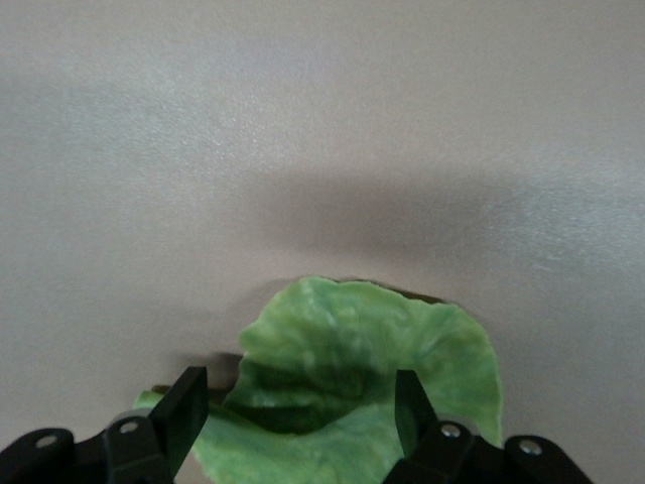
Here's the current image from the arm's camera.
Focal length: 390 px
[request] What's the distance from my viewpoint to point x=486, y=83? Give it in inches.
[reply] 5.5 in, roughly.
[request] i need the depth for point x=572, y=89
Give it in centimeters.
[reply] Somewhere near 14.0 cm.
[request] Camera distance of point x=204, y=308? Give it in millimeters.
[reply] 156 mm, roughly.
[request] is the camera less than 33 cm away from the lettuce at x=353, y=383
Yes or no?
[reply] yes
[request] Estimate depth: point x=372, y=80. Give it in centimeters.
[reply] That's 14.1 cm.
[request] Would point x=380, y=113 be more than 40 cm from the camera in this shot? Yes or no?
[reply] no
